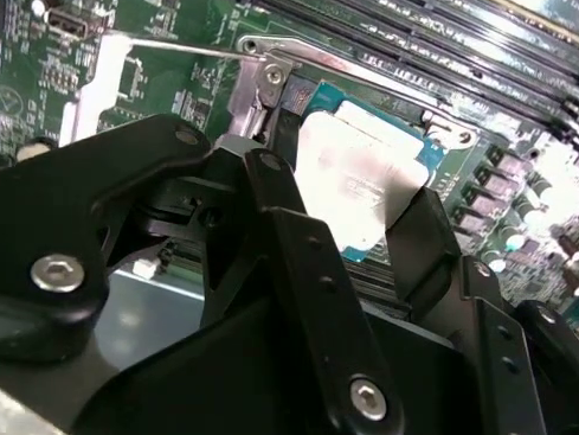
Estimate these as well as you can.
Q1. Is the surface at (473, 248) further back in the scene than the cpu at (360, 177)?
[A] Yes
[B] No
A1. [A]

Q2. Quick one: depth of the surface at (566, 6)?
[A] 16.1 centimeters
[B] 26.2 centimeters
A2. [A]

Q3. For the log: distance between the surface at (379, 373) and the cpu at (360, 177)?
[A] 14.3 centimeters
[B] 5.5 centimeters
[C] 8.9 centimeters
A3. [C]

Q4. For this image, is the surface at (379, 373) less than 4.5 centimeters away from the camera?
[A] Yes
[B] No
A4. [B]

